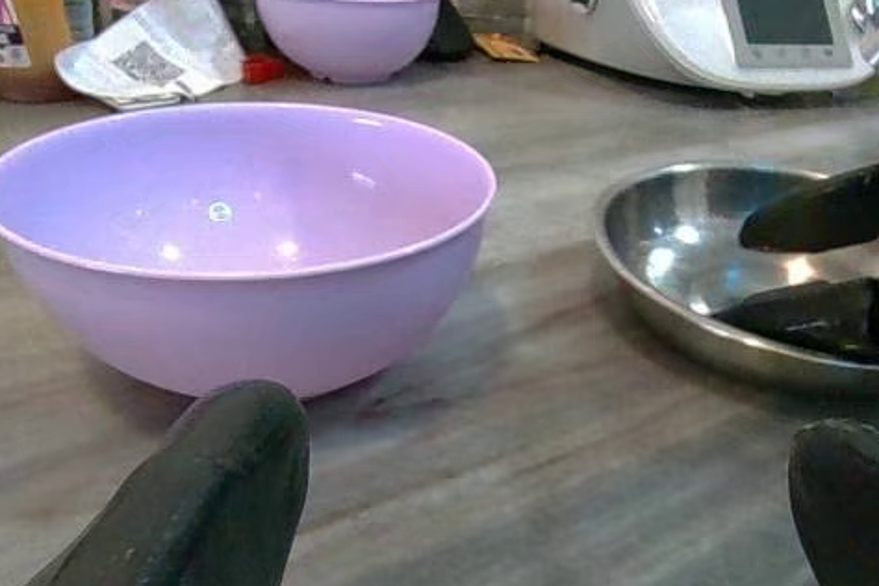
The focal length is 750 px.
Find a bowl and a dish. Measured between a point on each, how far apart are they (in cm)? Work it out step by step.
Bowl: at (234, 232), depth ≈ 26.9 cm
Dish: at (675, 240), depth ≈ 30.8 cm
Offset in the image plane ≈ 16.8 cm
Depth offset = 30.8 − 26.9 = 3.9 cm
Straight-line distance = √(offset in the image plane² + depth offset²) = √(16.8² + 3.9²) = 17.2 cm
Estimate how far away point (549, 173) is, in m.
0.42
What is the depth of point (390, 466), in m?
0.21
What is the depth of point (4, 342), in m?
0.25
